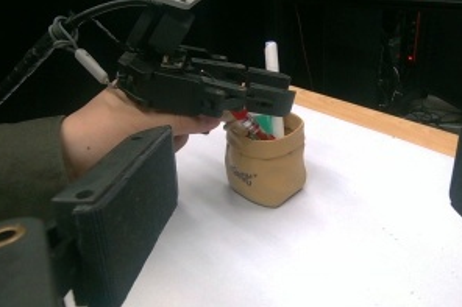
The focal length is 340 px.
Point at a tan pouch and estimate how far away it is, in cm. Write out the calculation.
Pixel: (266, 169)
Endpoints: (225, 162), (303, 159)
Size in pixels = √((303 − 225)² + (162 − 159)²) = 78 px
Real size ≈ 7.9 cm
Distance from the camera = focal length × real size ÷ size in pixels = 340 × 7.9 ÷ 78 = 34.4 cm
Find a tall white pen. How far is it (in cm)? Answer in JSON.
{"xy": [270, 45], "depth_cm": 36.1}
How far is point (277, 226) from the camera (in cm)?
31.2
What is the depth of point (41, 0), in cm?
98.7
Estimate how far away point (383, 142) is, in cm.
44.3
